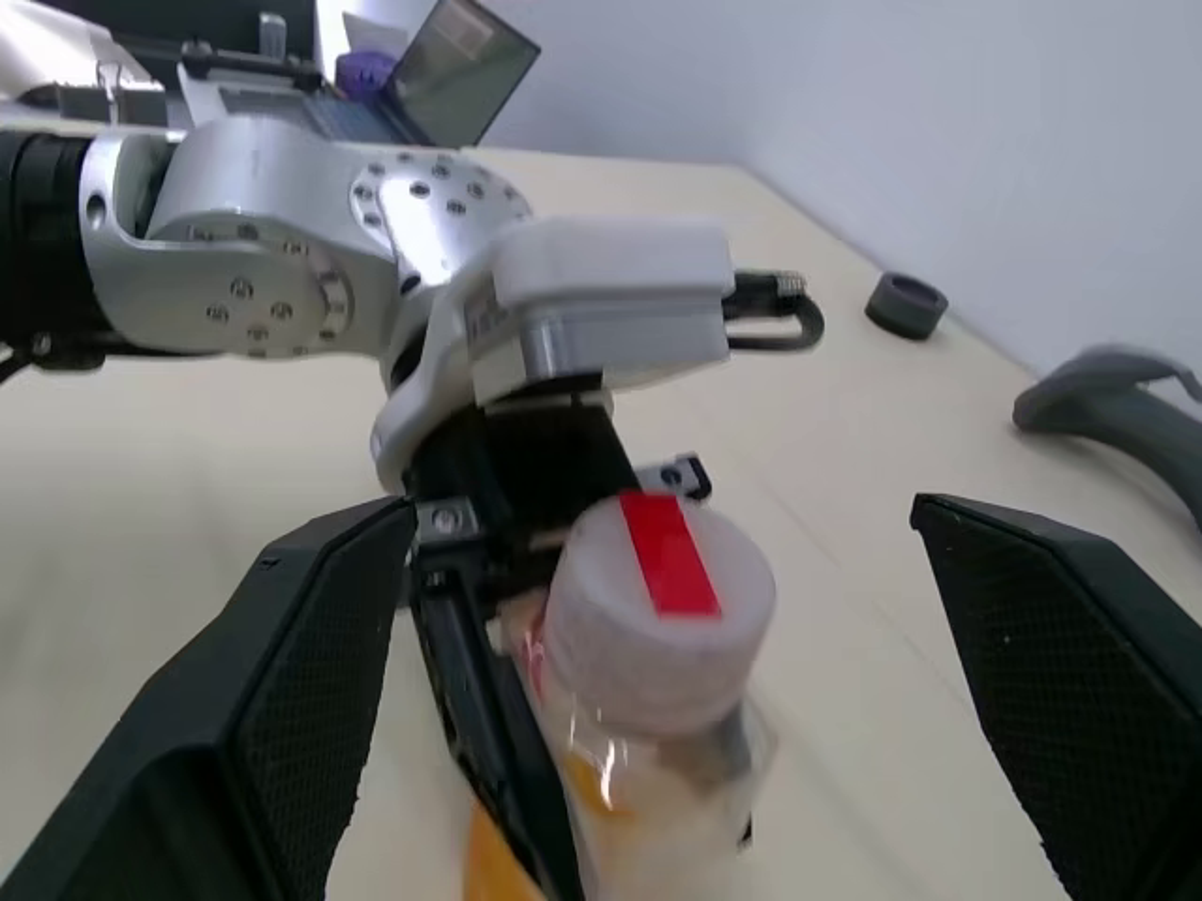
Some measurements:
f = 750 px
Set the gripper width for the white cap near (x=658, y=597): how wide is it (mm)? Approx. 37 millimetres
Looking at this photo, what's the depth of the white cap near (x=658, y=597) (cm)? Approx. 12.4 centimetres
